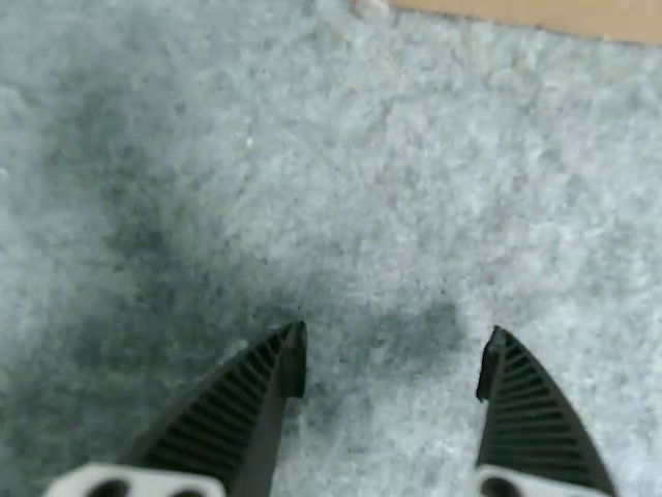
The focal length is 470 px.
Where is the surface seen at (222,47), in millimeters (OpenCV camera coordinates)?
(-37, -62, 144)

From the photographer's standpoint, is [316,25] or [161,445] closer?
[161,445]

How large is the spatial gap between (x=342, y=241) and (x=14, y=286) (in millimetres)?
96

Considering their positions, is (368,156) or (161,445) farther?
(368,156)

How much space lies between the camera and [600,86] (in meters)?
0.139

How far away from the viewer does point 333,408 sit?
128 millimetres

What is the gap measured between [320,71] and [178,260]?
70 millimetres

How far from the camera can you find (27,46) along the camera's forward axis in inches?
5.79

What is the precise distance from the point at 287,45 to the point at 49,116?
7.6cm

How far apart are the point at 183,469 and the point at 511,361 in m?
0.070

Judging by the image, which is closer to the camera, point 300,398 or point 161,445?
point 161,445

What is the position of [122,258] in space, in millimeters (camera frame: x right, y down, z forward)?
(-64, 3, 135)

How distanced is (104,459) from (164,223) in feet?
0.219

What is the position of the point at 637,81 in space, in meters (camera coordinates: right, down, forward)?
(0.087, -0.050, 0.138)

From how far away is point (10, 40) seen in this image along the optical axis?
0.148m

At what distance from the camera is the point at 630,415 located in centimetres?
12.5

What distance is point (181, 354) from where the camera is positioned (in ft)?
0.430

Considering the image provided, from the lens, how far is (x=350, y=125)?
0.139 m

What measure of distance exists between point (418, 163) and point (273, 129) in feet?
0.145

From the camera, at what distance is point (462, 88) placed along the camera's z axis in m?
0.140

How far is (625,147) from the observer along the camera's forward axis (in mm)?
135
